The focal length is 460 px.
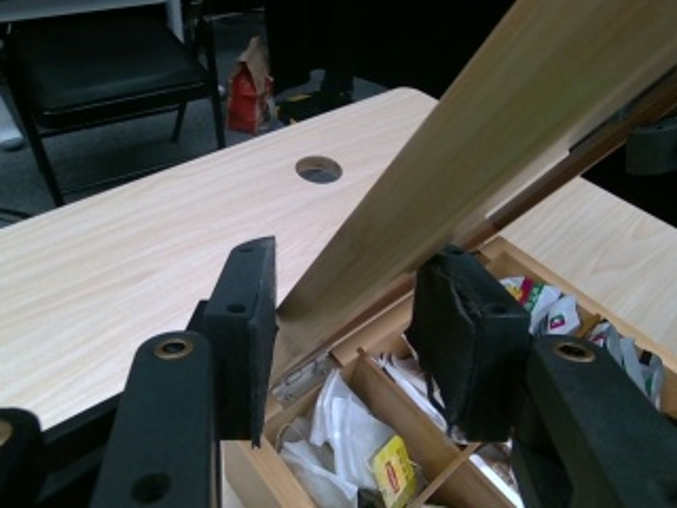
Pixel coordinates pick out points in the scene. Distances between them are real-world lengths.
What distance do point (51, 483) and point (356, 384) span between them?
0.203m

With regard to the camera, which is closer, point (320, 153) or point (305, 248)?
point (305, 248)

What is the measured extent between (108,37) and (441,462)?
125.5 centimetres

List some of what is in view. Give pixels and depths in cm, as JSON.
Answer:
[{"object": "lid", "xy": [515, 104], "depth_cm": 5.5}]

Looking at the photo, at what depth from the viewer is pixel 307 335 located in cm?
11.1

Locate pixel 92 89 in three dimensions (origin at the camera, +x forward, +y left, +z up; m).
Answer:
(0.938, 0.524, 0.348)

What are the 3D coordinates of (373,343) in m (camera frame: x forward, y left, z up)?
(0.251, -0.018, -0.049)

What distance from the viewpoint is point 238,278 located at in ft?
0.281

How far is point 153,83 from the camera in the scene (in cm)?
99.8

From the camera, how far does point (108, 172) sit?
139.1 cm

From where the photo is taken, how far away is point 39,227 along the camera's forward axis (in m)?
0.372

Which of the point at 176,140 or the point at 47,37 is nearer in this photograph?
the point at 47,37

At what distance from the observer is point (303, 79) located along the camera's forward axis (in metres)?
1.644

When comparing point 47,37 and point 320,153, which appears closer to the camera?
point 320,153

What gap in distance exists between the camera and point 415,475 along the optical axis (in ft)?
0.744

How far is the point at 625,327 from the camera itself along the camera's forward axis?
0.287 metres

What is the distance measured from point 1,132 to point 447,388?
175.9 cm

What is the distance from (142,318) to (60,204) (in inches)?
35.48
